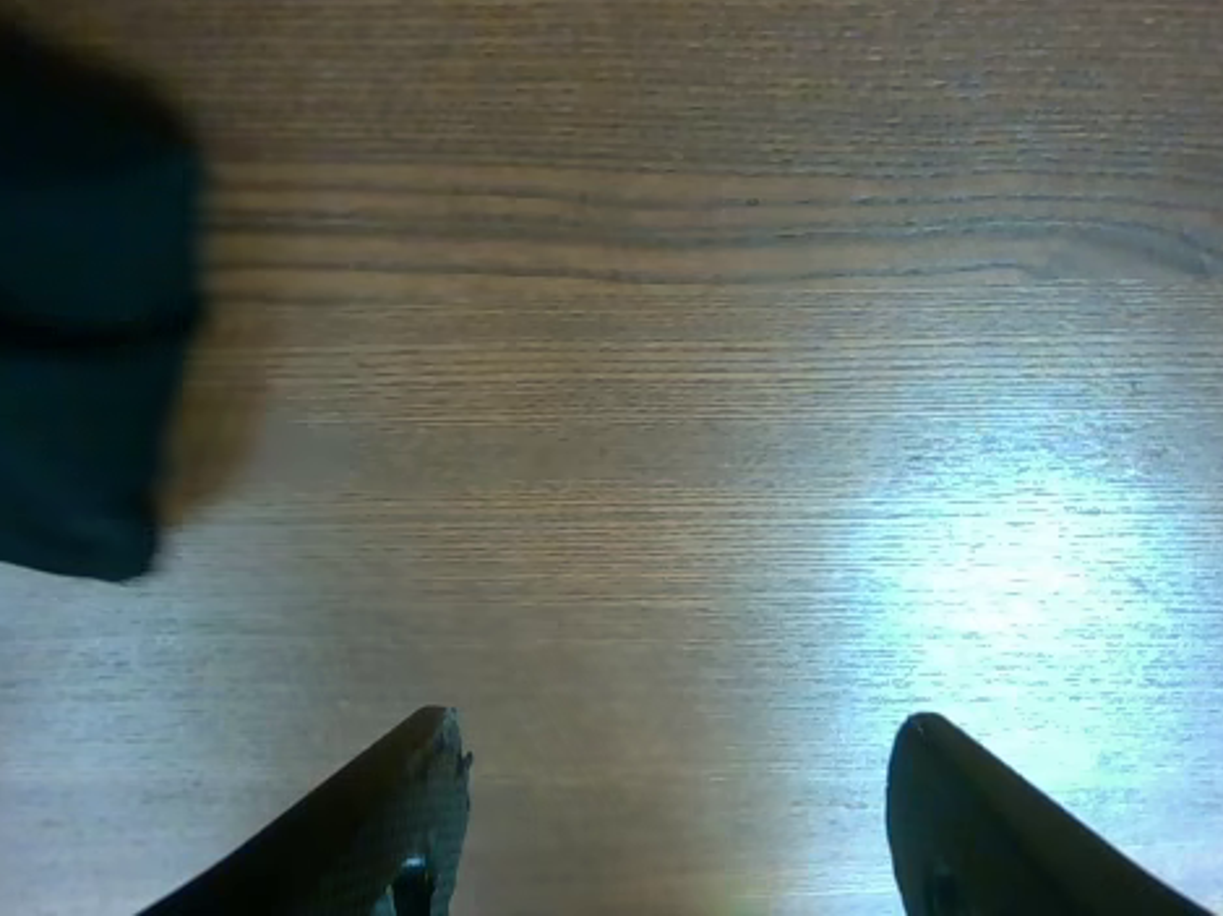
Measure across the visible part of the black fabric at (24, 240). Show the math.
True span: about 15.0 cm
Edge pixels: (24, 40), (24, 564)
Span in the image = 564 - 40 = 524 px
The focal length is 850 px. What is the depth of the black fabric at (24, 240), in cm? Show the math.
Depth = focal length * true span / span in the image = 850 * 15.0 / 524 = 24.3 cm
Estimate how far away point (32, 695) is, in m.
0.284
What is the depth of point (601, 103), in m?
0.213
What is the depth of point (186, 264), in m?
0.227
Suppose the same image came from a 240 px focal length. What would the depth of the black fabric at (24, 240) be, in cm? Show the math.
Depth = focal length * true span / span in the image = 240 * 15.0 / 524 = 6.9 cm
